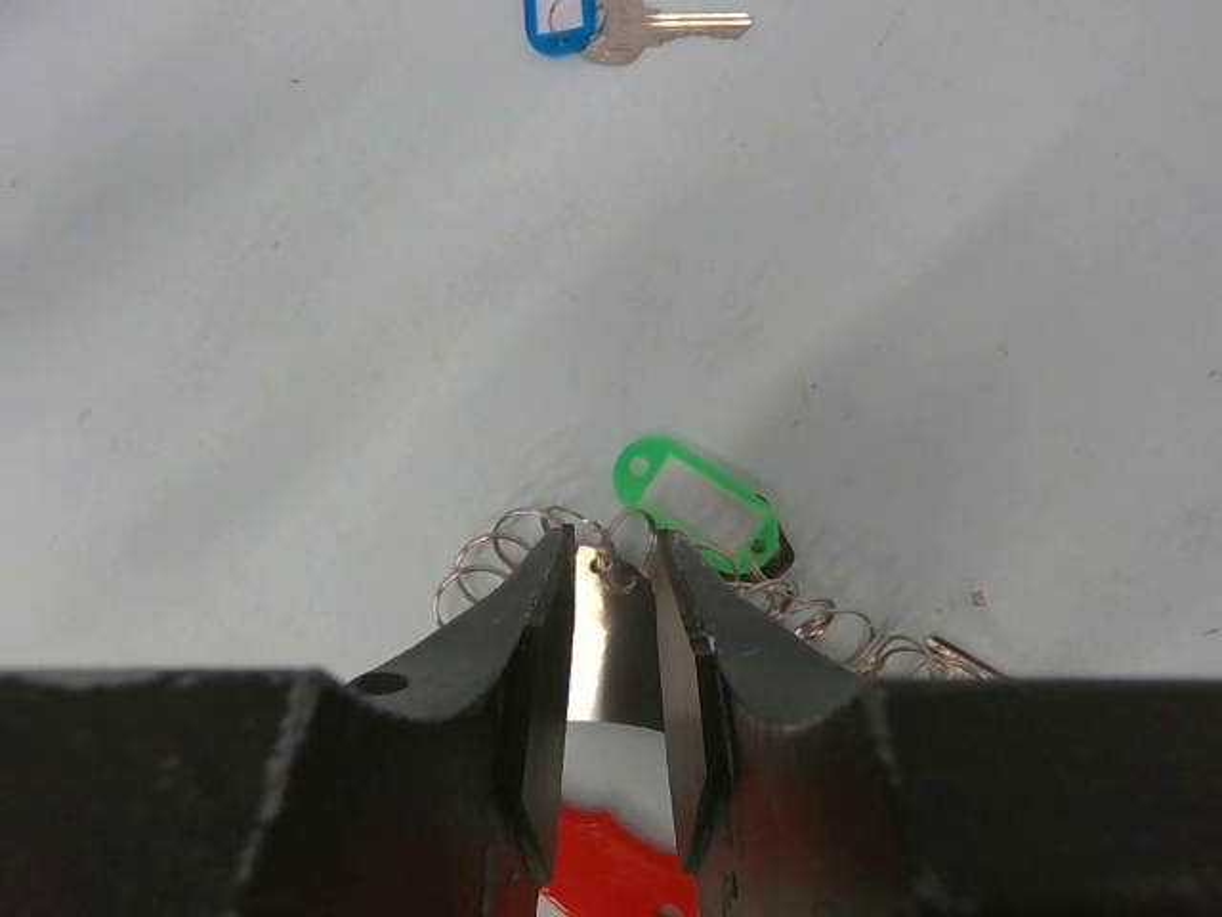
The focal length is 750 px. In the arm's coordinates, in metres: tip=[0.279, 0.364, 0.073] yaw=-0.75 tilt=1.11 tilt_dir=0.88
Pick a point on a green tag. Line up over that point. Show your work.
Green tag: pixel (663, 478)
Going straight down, the gripper lands at: (638, 568)
Gap right in the picture ≈ 0.007 m
Gap up in the picture ≈ 0.025 m
Picture right, in the arm's axes = (cos(yaw), sin(yaw)) = (cos(-0.75), sin(-0.75)) = (0.732, -0.682)
Picture up, in the arm's axes = (-sin(yaw), cos(yaw)) = (0.682, 0.732)
Move = gap right × picture right + gap up × picture up = 0.007 × (0.732, -0.682) + 0.025 × (0.682, 0.732) = (0.022, 0.014) m
Goal = tip + move = (0.279, 0.364) + (0.022, 0.014) = (0.301, 0.378) m
Length of the move = √(0.022² + 0.014²) = 0.026 m
Lined up before moving (within 0.02 m)? 0.026 ≥ 0.02, so no
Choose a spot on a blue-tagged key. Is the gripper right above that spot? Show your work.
Blue-tagged key: pixel (562, 27)
Going straight down, the gripper lands at: (638, 568)
Gap right in the picture ≈ -0.021 m
Gap up in the picture ≈ 0.163 m
Picture right, in the arm's axes = (cos(yaw), sin(yaw)) = (cos(-0.75), sin(-0.75)) = (0.732, -0.682)
Picture up, in the arm's axes = (-sin(yaw), cos(yaw)) = (0.682, 0.732)
Move = gap right × picture right + gap up × picture up = -0.021 × (0.732, -0.682) + 0.163 × (0.682, 0.732) = (0.096, 0.134) m
Goal = tip + move = (0.279, 0.364) + (0.096, 0.134) = (0.375, 0.498) m
Length of the move = √(0.096² + 0.134²) = 0.165 m
Lined up (within 0.02 m)? 0.165 ≥ 0.02, so no
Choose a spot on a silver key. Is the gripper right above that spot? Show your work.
Silver key: pixel (634, 27)
Going straight down, the gripper lands at: (638, 568)
Gap right in the picture ≈ 0.002 m
Gap up in the picture ≈ 0.164 m
Picture right, in the arm's axes = (cos(yaw), sin(yaw)) = (cos(-0.75), sin(-0.75)) = (0.732, -0.682)
Picture up, in the arm's axes = (-sin(yaw), cos(yaw)) = (0.682, 0.732)
Move = gap right × picture right + gap up × picture up = 0.002 × (0.732, -0.682) + 0.164 × (0.682, 0.732) = (0.113, 0.119) m
Goal = tip + move = (0.279, 0.364) + (0.113, 0.119) = (0.392, 0.483) m
Length of the move = √(0.113² + 0.119²) = 0.164 m
Lined up (within 0.02 m)? 0.164 ≥ 0.02, so no
